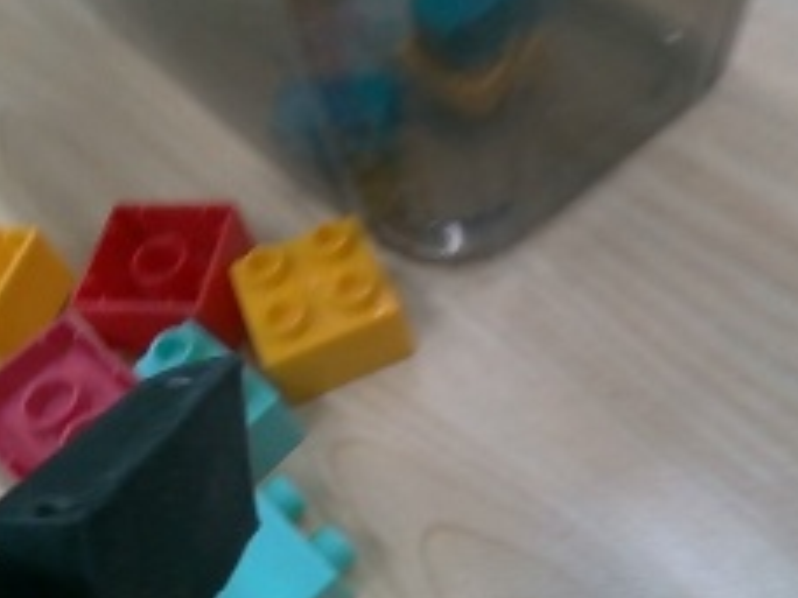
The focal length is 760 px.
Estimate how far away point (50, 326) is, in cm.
17.3
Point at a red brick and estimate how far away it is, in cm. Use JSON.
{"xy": [162, 267], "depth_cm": 18.0}
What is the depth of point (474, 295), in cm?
18.9
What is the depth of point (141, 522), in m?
0.070
